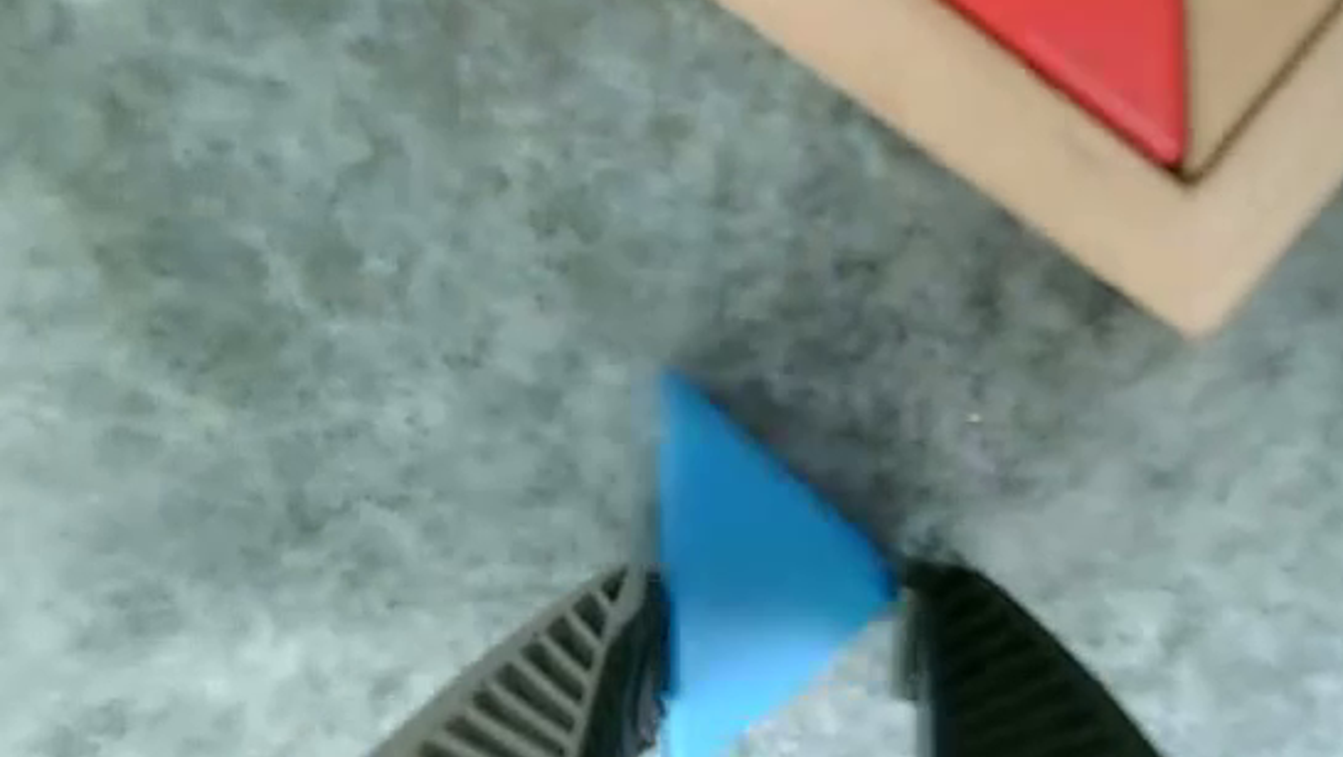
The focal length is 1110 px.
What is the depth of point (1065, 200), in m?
0.101
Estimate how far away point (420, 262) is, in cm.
10.2
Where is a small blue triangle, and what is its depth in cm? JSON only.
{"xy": [774, 580], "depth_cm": 11.9}
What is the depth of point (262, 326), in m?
0.105
